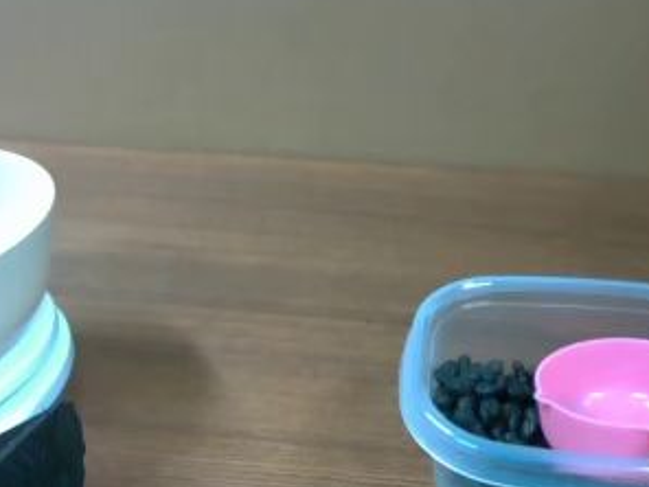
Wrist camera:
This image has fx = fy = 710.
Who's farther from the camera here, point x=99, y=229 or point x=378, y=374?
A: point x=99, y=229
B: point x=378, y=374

A

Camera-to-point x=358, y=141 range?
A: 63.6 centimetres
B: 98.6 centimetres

A

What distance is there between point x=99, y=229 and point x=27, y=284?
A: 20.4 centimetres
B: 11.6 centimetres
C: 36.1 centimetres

A

